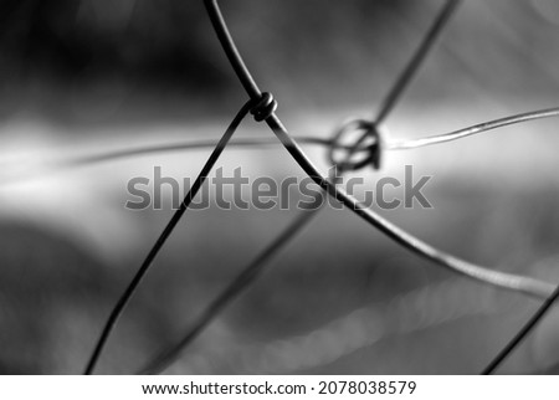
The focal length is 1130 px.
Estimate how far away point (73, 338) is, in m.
0.55
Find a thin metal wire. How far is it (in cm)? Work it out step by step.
Location: (164, 236)
Endpoints: (85, 373), (251, 100)
Apparent size = sqrt((251 - 85)**2 + (373 - 100)**2) = 320 px
True size ~ 9.0 cm
Depth = focal length * true size / apparent size = 1130 * 9.0 / 320 = 31.8 cm
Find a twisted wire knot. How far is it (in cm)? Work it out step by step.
Location: (358, 147)
Endpoints: (331, 162), (380, 131)
Apparent size = sqrt((380 - 331)**2 + (162 - 131)**2) = 58 px
True size ~ 2.0 cm
Depth = focal length * true size / apparent size = 1130 * 2.0 / 58 = 39.0 cm
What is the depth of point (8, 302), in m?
0.53
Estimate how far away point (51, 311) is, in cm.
56.0
